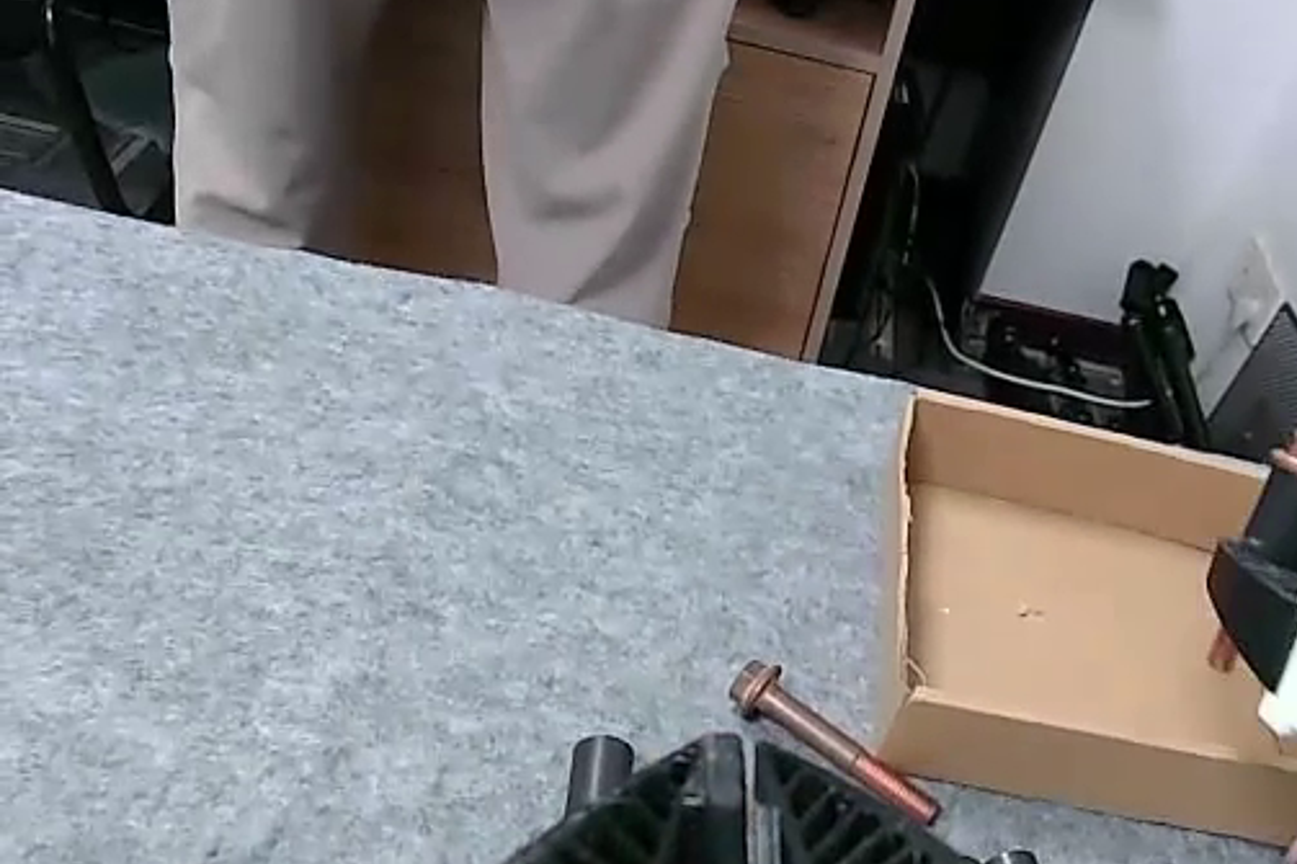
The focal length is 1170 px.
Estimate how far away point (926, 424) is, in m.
0.441
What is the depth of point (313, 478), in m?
0.413
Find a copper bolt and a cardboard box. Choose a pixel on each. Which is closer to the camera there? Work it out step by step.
Copper bolt: at (759, 695), depth ≈ 36.3 cm
Cardboard box: at (1050, 628), depth ≈ 42.0 cm
Compare the depths: 36.3 < 42.0
Closer: copper bolt
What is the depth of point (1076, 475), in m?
0.454
